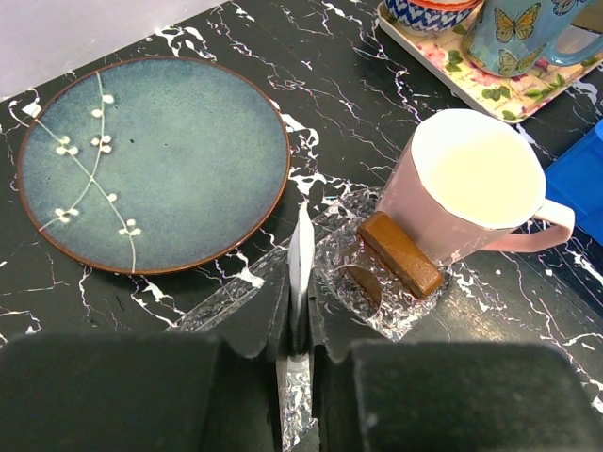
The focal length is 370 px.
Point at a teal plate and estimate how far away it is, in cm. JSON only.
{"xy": [154, 164], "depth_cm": 31.4}
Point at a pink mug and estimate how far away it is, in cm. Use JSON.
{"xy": [467, 183], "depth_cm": 20.9}
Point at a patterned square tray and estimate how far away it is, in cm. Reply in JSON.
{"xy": [510, 99], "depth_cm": 40.5}
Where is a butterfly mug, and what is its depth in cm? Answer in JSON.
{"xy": [512, 33], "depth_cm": 36.6}
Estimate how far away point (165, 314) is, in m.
0.27
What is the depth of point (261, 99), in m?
0.33
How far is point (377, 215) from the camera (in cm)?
23.2
